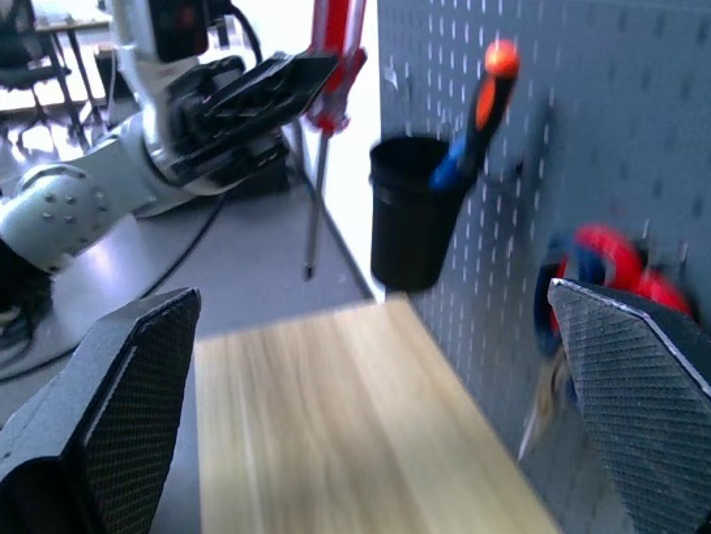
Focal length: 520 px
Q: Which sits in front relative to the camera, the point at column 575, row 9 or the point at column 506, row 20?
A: The point at column 575, row 9
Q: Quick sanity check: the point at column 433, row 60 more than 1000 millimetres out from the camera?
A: No
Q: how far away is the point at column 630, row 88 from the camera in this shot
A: About 273 millimetres
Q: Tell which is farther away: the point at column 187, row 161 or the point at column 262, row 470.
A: The point at column 262, row 470
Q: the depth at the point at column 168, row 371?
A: About 84 millimetres
